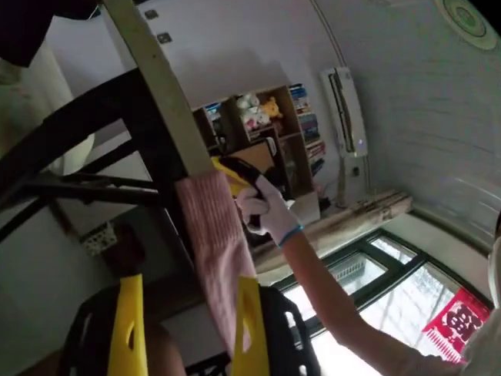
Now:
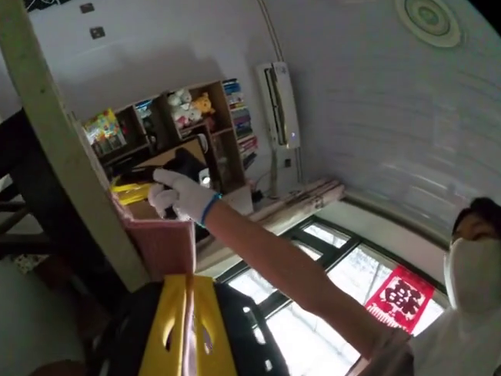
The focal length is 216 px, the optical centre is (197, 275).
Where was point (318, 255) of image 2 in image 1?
[382, 270]
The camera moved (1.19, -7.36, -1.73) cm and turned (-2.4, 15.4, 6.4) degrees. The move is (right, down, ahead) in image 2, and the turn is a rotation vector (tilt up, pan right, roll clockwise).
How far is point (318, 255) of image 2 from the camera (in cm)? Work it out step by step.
Match in image 1: (382, 270)
Lens distortion: too large to triangulate
Estimated depth ≈ 196.5 cm
